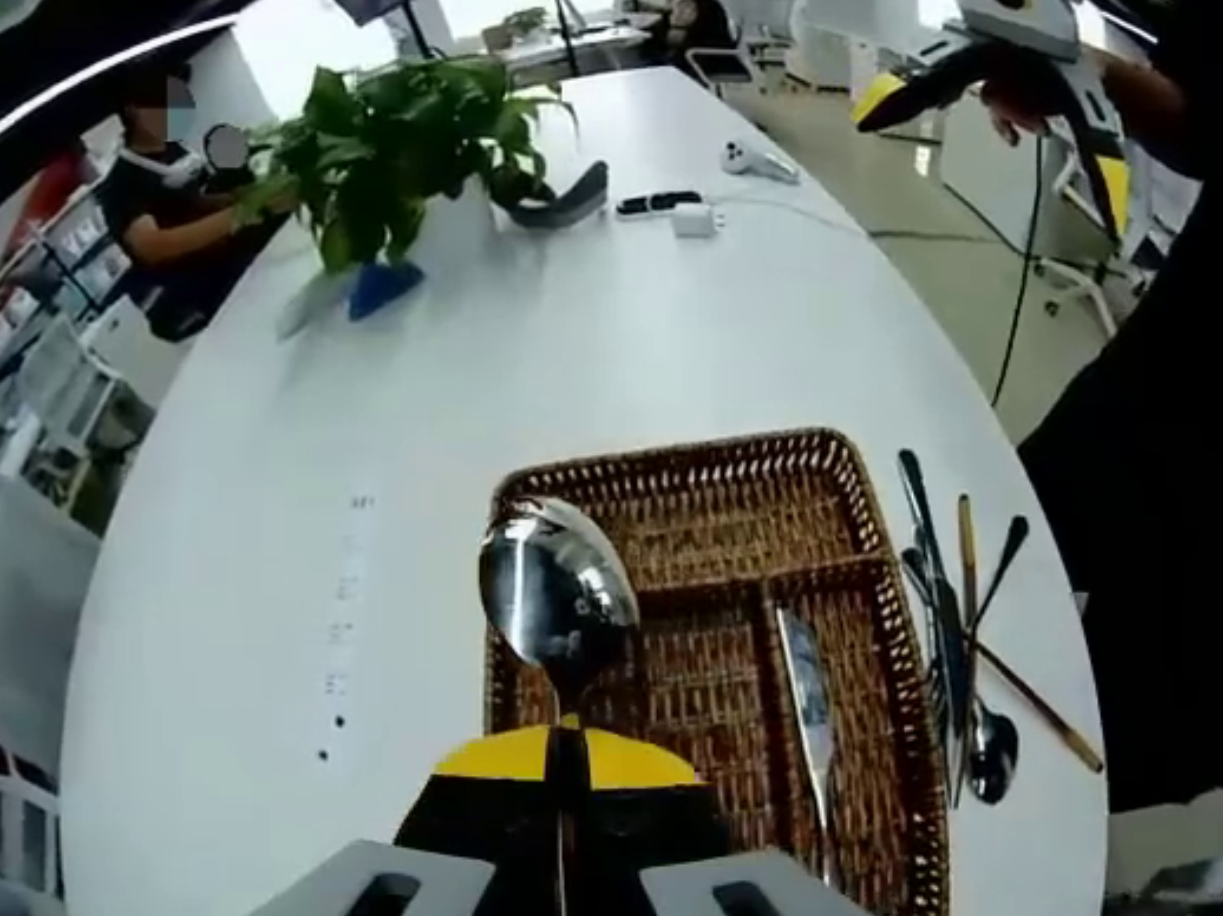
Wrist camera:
Someone ordered these by distance from the lens, farthest first: the steel spoon located at (x=556, y=584), then the potted plant located at (x=414, y=135). Is that correct or wrong? Wrong
Suppose a lens blur is added that grows stronger with distance from the camera. Which of the steel spoon located at (x=556, y=584) or the knife located at (x=803, y=690) would be more blurred? The knife
Seen from the camera, does reaching the steel spoon located at (x=556, y=584) from its right put the hand between the knife located at (x=803, y=690) and the steel spoon located at (x=556, y=584)? Yes
Measuring each object's horizontal distance from the right edge of the image, which is farther, the knife located at (x=803, y=690) or the potted plant located at (x=414, y=135)? The potted plant
Of the statements the potted plant located at (x=414, y=135) is nearer or the knife located at (x=803, y=690) is nearer, regarding closeness to the lens, which one is an error? The potted plant is nearer
